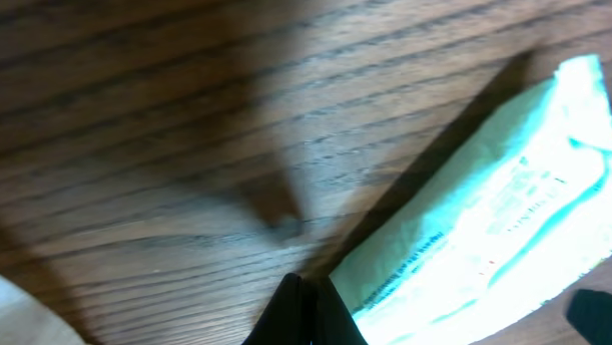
Along the viewing direction, how far away is the spot at (173,113) (centimeters)? 7.0 cm
How far is the spot at (451,139) from where the picture was taken (centimeters)? 9.0 cm
Range to the spot at (209,197) (centimeters)? 8.5 cm
What's the z-distance of the spot at (23,250) from the camera (centimeters)? 8.2 cm
is the spot at (512,58) further away than 10 cm from cam
Return a boolean. False
Where along the depth axis is the spot at (586,100), counting from the camera (centimeters)? 6.4 cm
